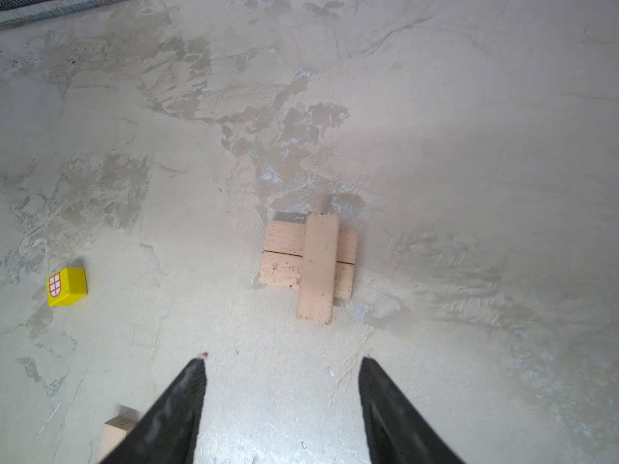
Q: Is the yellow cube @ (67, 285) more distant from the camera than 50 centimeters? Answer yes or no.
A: No.
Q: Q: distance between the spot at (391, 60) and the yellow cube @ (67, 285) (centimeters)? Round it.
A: 37 centimeters.
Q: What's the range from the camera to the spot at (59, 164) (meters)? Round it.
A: 0.30 meters.
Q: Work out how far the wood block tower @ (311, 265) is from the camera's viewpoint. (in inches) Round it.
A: 8 inches.
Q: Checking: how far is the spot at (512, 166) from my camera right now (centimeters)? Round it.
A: 21 centimeters.
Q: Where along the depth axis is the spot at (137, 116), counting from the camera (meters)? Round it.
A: 0.29 meters.
